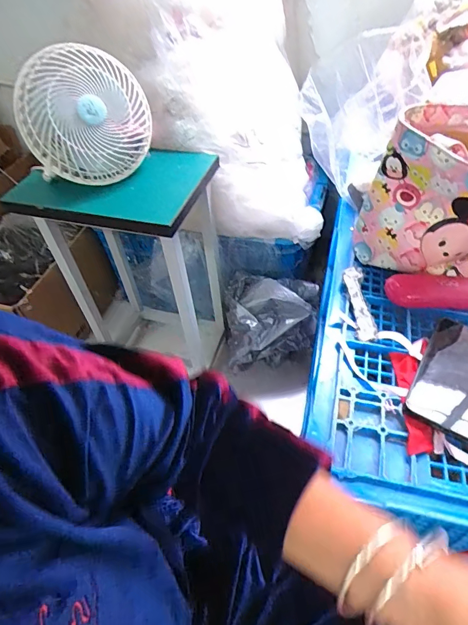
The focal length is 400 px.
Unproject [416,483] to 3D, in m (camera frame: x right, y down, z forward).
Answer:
(0.185, 0.173, 0.403)

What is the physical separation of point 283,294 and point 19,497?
80.4 centimetres

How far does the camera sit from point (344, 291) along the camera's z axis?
0.577m

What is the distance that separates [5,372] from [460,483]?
0.425 meters

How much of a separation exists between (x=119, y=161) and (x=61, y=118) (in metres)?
0.109

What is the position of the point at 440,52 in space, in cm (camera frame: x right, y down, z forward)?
(36.8, -46.2, 70.5)

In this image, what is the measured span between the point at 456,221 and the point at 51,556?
0.541 metres

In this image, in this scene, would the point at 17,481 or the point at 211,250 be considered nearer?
the point at 17,481

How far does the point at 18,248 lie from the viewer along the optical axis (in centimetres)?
115.0

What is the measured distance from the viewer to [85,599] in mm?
235

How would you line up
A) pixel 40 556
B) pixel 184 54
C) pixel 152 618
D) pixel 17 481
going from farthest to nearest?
pixel 184 54 → pixel 152 618 → pixel 40 556 → pixel 17 481

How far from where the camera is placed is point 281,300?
96.4cm

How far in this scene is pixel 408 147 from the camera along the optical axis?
0.493 metres

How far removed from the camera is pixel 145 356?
33.5cm

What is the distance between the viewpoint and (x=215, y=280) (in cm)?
108.2

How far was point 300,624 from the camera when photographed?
45.0 centimetres

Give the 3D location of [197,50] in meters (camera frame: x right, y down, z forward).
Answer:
(-0.071, -0.508, 0.769)

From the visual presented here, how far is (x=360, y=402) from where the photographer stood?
1.507 feet

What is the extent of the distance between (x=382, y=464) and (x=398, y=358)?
14.0cm

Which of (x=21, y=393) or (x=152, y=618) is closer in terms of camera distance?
(x=21, y=393)

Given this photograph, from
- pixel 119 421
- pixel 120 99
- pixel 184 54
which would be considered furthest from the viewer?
pixel 184 54

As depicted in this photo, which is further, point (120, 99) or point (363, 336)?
point (120, 99)

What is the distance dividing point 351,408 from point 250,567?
217mm
